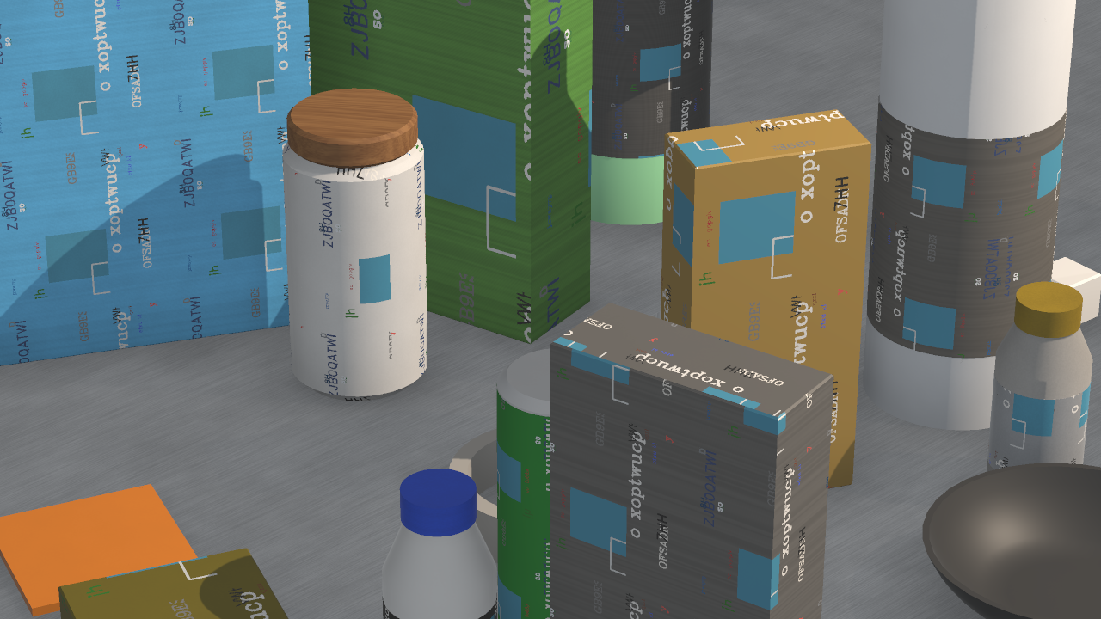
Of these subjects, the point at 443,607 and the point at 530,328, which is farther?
the point at 530,328

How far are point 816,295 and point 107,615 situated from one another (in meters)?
0.35

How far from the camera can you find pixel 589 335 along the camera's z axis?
46.67 inches

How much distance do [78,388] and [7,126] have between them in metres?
0.14

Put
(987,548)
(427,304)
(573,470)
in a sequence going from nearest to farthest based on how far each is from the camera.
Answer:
(573,470)
(987,548)
(427,304)

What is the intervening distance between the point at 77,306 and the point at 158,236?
5.4cm

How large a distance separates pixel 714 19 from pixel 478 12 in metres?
0.46

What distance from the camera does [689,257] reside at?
54.43 inches

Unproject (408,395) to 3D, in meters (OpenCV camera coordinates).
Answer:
(-0.070, 0.043, 1.538)

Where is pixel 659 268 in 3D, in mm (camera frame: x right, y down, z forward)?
(58, -22, 1659)

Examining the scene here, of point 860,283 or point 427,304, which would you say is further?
point 427,304

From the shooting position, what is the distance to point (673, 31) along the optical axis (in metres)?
1.66

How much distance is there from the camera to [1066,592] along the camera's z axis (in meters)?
1.38

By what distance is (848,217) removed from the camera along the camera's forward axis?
4.578 feet

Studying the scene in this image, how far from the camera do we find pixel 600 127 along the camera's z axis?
1.68 meters

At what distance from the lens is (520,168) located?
5.055 ft

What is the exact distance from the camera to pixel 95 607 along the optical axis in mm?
1321
